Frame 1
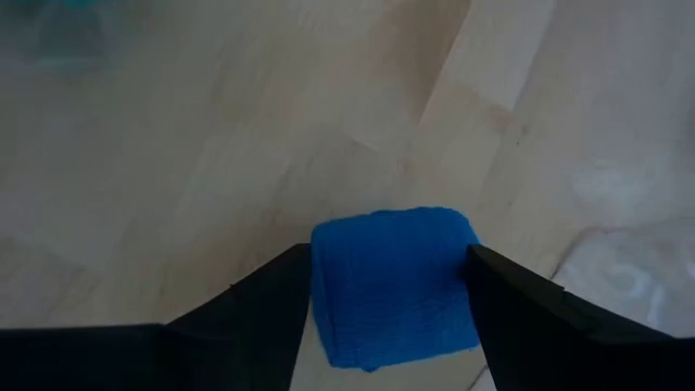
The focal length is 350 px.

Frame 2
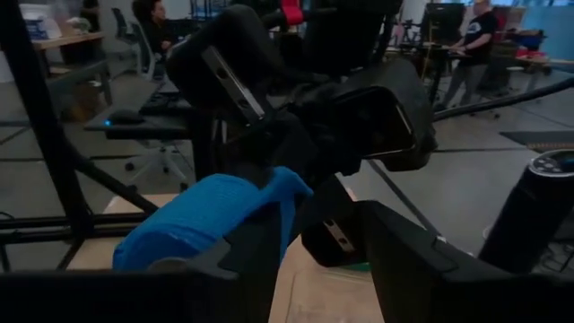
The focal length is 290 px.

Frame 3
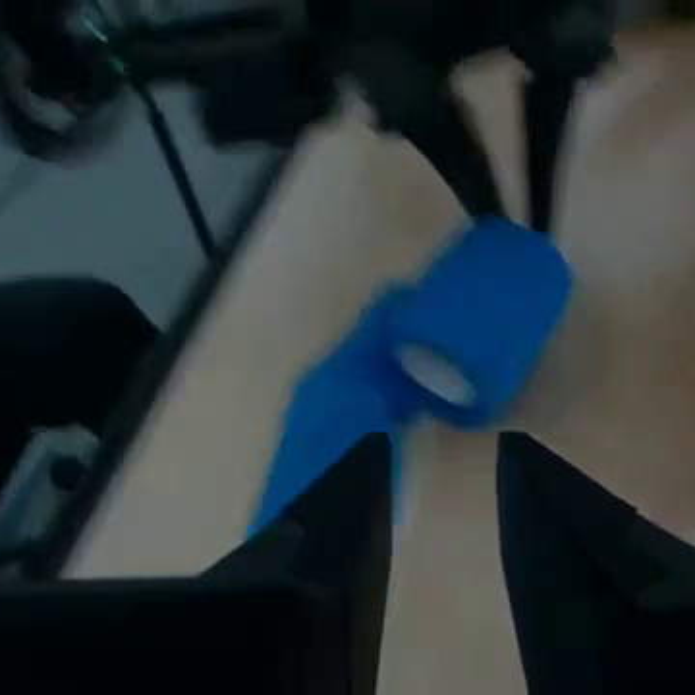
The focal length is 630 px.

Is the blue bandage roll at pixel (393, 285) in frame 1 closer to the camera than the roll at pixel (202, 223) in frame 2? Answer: No
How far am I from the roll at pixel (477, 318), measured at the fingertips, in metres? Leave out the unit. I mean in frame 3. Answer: 0.086
